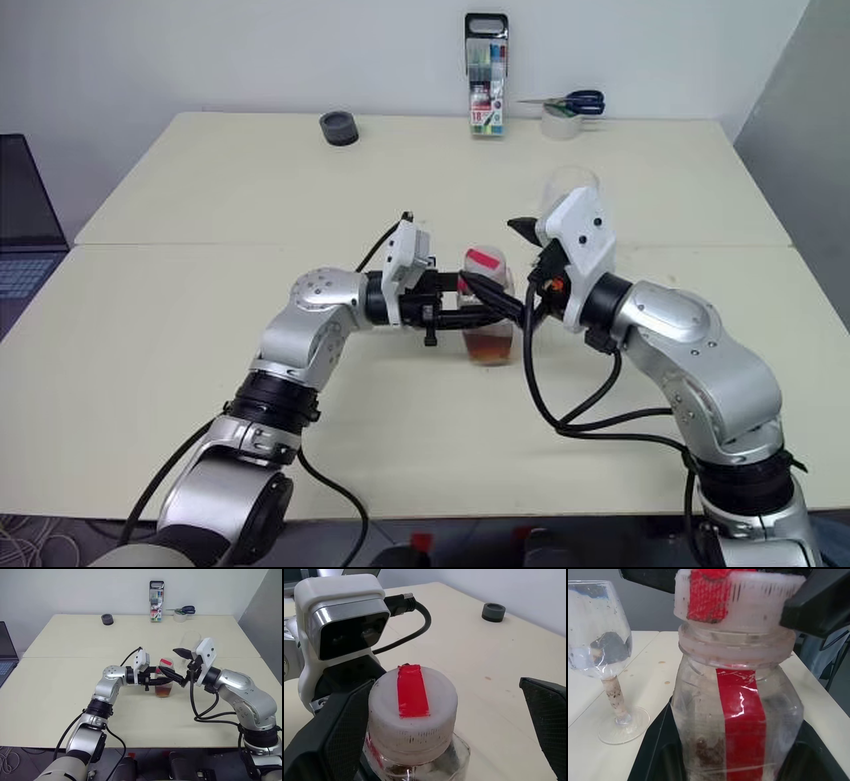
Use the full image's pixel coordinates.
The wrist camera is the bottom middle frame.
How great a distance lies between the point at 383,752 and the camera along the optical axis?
9.6 cm

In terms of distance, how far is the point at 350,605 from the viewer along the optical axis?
0.377ft

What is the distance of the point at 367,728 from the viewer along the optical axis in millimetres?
102

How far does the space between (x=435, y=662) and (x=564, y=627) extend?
16.84 inches

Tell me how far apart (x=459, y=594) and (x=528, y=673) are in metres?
0.47

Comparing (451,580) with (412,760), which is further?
(451,580)

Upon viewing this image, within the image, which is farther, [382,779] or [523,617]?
[523,617]

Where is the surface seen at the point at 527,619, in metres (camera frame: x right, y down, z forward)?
(0.329, -0.179, 0.679)

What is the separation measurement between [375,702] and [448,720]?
31 millimetres

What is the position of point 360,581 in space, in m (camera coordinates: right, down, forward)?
(-0.037, -0.053, 0.120)

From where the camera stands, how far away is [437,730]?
0.08m

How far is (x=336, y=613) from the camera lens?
11.0 centimetres

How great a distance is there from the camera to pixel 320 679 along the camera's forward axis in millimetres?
161

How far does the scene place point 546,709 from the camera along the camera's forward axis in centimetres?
8.3

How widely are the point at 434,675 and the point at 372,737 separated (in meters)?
0.04

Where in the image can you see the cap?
(412,709)

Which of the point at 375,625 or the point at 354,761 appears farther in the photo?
the point at 375,625

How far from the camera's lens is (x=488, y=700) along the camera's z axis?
0.36 meters
